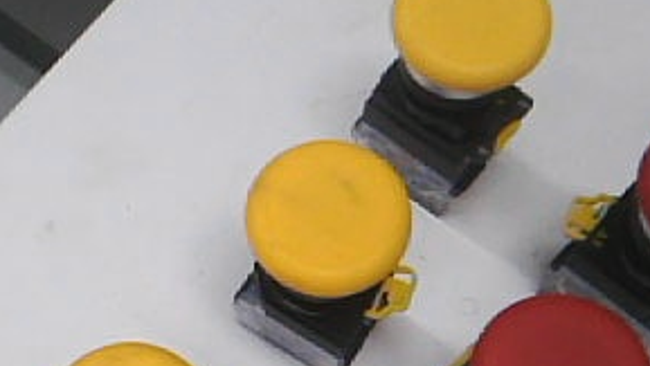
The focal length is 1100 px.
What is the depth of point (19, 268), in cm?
32.6
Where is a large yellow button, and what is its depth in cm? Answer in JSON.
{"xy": [329, 207], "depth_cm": 24.9}
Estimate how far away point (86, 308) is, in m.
0.322
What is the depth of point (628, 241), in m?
0.273
